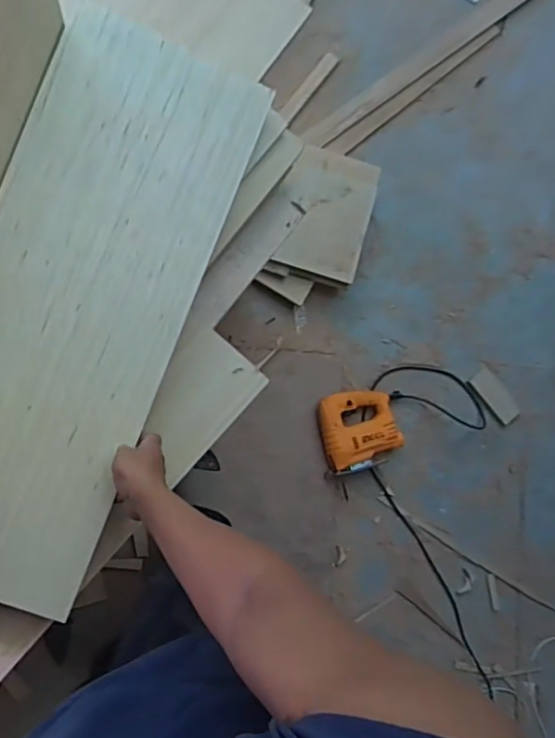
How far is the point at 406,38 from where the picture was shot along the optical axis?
1.518 m

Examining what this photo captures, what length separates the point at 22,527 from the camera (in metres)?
0.724

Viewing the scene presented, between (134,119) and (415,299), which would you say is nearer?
(134,119)

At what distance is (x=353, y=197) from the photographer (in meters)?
1.386

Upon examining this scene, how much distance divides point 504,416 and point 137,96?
116.7 cm

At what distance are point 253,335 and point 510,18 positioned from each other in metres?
0.988

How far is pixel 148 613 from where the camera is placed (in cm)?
121.4

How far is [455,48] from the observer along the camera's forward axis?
160.7 cm

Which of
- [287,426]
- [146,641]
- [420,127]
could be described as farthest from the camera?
[420,127]

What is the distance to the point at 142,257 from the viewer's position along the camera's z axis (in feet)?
2.587

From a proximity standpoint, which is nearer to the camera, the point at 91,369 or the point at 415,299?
the point at 91,369

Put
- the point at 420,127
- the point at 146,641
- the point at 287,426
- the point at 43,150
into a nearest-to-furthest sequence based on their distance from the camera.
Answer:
1. the point at 43,150
2. the point at 146,641
3. the point at 287,426
4. the point at 420,127

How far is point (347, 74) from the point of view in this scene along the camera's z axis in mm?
1507

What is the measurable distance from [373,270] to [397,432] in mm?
413

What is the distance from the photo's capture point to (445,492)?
157.5cm

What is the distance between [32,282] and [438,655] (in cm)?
133.4

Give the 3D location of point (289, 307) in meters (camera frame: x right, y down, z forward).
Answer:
(0.022, -0.140, 1.440)

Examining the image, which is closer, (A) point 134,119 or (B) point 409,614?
(A) point 134,119

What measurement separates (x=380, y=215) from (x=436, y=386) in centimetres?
44.4

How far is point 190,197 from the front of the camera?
81.4 cm

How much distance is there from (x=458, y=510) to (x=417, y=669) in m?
0.417

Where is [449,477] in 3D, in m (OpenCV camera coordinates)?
(0.446, 0.291, 1.597)

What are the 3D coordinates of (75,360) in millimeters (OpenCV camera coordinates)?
(-266, -11, 759)
